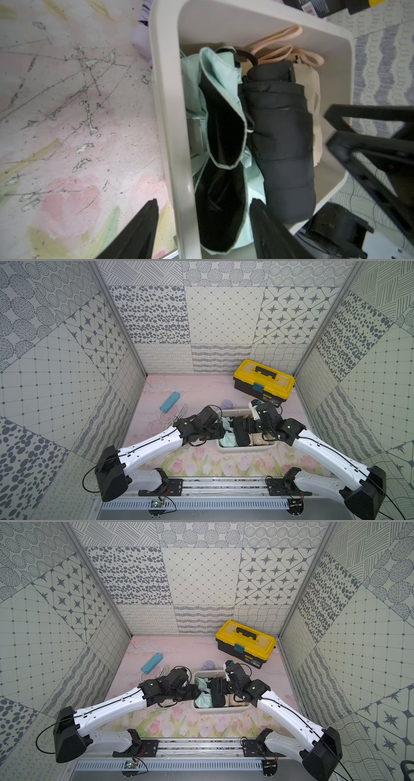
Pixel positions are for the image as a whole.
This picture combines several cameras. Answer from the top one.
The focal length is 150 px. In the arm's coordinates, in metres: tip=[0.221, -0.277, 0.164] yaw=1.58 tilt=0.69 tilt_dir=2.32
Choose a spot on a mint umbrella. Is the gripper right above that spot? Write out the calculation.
Mint umbrella: pixel (226, 74)
Where the gripper would land: (153, 159)
Gap right in the picture ≈ 0.012 m
Gap up in the picture ≈ 0.081 m
Picture right, in the arm's axes = (cos(yaw), sin(yaw)) = (cos(1.58), sin(1.58)) = (-0.009, 1.000)
Picture up, in the arm's axes = (-sin(yaw), cos(yaw)) = (-1.000, -0.009)
Move = gap right * picture right + gap up * picture up = 0.012 * (-0.009, 1.000) + 0.081 * (-1.000, -0.009) = (-0.081, 0.011) m
Target = tip + move = (0.221, -0.277) + (-0.081, 0.011) = (0.140, -0.266) m
Distance to move = sqrt((-0.081)^2 + 0.011^2) = 0.082 m
Lined up (within 0.02 m)? 0.082 >= 0.02, so no
